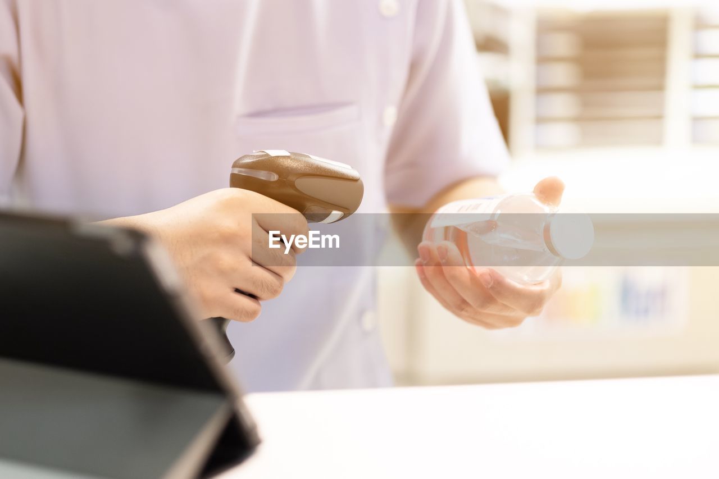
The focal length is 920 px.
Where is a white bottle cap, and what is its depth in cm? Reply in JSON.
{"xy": [569, 235], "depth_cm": 65.6}
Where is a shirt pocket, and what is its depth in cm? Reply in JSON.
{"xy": [306, 132], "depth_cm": 86.7}
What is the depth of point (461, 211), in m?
0.75
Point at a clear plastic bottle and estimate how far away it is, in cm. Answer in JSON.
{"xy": [513, 235], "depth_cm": 74.5}
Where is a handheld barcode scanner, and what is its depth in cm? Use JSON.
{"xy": [297, 190], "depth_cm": 64.6}
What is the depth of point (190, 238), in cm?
67.1
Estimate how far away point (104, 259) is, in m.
0.45
